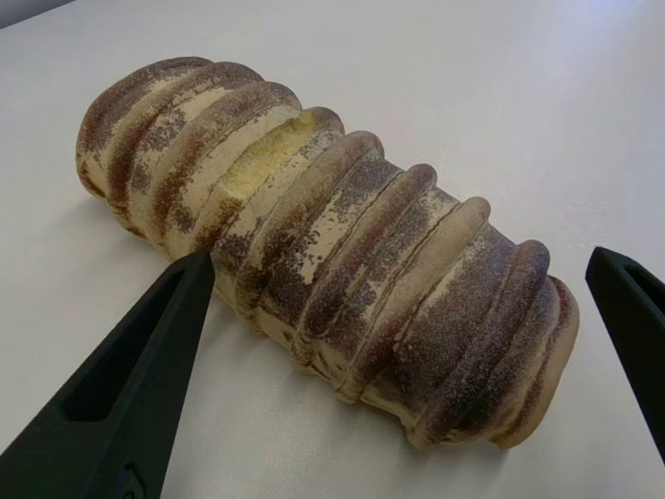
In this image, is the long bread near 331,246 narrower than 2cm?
No
